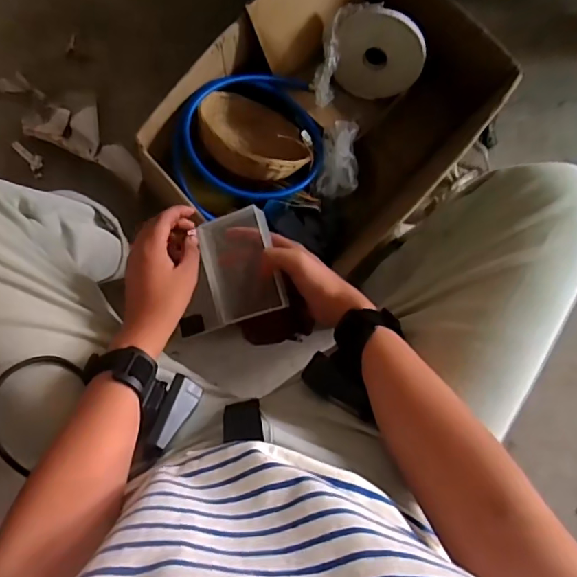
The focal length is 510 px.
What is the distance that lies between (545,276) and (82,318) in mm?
427

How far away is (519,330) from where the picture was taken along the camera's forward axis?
488mm

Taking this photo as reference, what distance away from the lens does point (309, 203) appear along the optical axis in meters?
0.836

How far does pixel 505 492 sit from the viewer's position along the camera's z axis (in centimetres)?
36.3

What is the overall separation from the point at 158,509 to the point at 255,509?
0.058 metres

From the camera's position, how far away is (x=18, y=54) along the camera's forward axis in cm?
90.0

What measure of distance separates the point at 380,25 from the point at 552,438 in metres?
0.756

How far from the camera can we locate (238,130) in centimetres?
91.2

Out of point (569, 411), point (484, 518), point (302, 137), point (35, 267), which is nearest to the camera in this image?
point (484, 518)

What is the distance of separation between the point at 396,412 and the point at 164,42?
0.837 metres

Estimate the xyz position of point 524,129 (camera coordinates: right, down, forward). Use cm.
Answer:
(46.5, -32.0, 106.3)

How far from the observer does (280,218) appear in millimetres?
857

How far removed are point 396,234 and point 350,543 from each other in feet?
1.957

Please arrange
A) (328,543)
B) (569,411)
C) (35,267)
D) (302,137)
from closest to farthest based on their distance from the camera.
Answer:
(328,543), (35,267), (302,137), (569,411)

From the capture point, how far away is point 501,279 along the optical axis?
47.7 centimetres

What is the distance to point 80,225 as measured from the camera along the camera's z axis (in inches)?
26.09

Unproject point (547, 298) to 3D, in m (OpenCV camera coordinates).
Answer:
(0.235, 0.008, 0.500)

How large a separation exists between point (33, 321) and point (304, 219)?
1.625 feet

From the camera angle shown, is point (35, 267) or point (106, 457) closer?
point (106, 457)

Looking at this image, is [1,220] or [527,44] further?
[527,44]

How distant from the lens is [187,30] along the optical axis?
95.2cm

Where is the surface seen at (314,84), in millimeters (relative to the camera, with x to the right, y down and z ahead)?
(43, -357, 882)

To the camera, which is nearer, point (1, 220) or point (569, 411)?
point (1, 220)
